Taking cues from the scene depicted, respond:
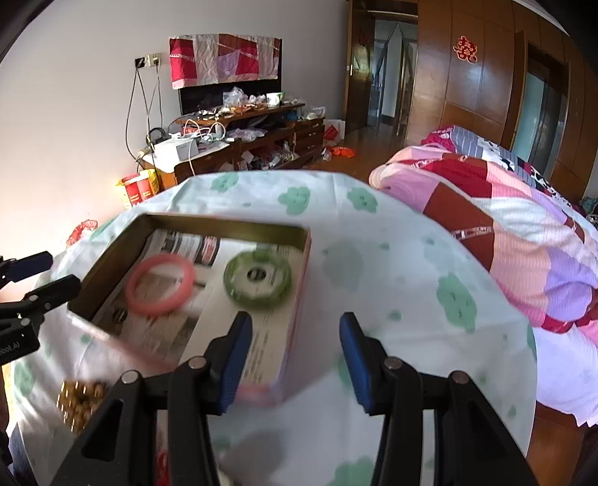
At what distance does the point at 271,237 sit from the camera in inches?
8.93

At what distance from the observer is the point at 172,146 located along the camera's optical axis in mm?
914

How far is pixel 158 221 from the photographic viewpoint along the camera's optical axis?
237mm

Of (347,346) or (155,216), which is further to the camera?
(155,216)

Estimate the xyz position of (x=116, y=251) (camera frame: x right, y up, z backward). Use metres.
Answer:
(-0.189, -0.006, -0.192)

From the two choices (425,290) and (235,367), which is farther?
(425,290)

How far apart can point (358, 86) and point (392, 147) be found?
1.033 metres

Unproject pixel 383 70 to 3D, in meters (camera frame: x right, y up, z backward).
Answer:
(1.543, 3.169, -3.264)

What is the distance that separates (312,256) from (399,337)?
11.9 centimetres

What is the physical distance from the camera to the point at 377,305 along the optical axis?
0.196 metres

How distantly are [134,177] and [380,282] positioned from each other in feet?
4.668

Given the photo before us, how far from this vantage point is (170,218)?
0.230 meters

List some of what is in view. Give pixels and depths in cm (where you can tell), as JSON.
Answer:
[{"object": "white cloth", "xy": [397, 264], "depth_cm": 23.3}, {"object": "open pink-sided box", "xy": [296, 303]}]

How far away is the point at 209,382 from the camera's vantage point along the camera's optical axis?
2.56 inches

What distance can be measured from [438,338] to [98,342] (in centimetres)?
30.8

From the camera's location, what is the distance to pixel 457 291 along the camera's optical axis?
7.86 inches

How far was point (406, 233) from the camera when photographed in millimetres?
270
